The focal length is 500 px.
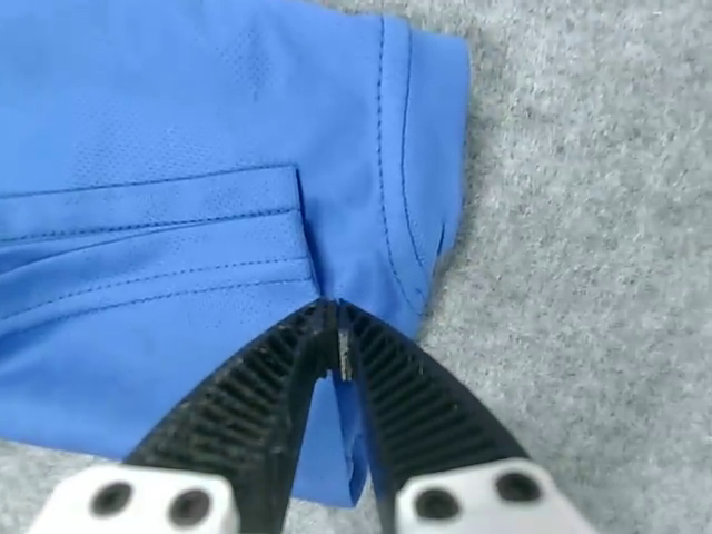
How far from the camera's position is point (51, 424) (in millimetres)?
149

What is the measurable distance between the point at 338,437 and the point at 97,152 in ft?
0.349

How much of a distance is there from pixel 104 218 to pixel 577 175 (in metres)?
0.143

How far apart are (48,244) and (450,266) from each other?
119 mm

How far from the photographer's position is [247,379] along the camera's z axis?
4.01 inches

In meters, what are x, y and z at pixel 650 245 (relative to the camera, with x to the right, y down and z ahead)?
(0.097, -0.005, 0.164)

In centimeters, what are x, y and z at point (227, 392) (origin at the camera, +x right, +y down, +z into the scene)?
(-2.4, 2.6, 9.8)

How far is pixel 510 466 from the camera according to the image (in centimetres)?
8.0

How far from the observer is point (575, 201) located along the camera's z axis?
0.160m

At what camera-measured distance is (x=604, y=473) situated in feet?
0.573

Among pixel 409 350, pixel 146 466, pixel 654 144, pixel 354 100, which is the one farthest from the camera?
pixel 654 144

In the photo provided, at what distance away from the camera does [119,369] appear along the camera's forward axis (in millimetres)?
148

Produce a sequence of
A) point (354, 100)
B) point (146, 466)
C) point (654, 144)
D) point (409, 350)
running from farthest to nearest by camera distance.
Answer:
1. point (654, 144)
2. point (354, 100)
3. point (409, 350)
4. point (146, 466)

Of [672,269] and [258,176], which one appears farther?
[672,269]

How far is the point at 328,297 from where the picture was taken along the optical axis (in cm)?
14.7

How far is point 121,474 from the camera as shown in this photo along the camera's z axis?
78 mm

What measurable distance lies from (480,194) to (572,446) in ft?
0.303

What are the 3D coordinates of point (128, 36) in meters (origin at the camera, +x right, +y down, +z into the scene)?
(-0.062, -0.062, 0.141)

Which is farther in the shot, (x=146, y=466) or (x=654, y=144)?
(x=654, y=144)

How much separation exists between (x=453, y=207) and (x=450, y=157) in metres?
0.014

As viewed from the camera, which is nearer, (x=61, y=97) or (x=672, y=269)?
(x=61, y=97)

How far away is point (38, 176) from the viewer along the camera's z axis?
0.476 feet
